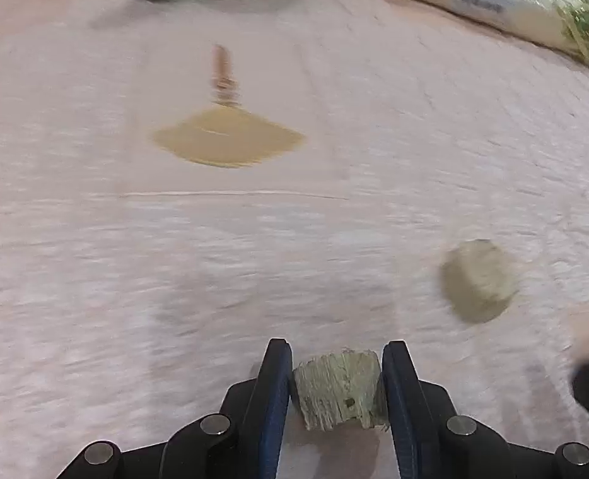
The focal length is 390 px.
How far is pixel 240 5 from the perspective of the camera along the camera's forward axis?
0.846 ft

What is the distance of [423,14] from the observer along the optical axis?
0.28 m

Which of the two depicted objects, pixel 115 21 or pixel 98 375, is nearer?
pixel 98 375

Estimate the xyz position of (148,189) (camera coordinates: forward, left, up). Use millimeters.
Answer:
(169, 67, 23)

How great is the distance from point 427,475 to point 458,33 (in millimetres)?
318

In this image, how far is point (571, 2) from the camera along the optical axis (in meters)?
0.23

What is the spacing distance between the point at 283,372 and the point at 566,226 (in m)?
0.18

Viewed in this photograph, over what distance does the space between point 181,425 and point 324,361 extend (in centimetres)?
5.9

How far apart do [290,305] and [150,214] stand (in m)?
0.07

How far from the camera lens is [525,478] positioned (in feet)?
0.18

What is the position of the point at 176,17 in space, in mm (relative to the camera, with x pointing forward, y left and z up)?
(245, 91, 164)

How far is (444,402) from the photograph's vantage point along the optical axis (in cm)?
8.4

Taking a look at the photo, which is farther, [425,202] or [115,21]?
[115,21]

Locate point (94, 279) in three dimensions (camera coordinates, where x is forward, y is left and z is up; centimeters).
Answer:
(14.5, 8.3, -1.5)

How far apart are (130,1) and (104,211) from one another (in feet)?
0.71

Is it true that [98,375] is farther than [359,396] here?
Yes

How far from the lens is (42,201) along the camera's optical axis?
0.16m

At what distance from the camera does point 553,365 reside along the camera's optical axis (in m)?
0.14

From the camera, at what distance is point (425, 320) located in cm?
14.7

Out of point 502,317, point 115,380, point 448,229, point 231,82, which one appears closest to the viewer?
point 115,380

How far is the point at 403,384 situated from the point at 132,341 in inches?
3.91

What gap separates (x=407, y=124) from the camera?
0.20 metres

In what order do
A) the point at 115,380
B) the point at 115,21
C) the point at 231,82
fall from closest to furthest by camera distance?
the point at 115,380
the point at 231,82
the point at 115,21
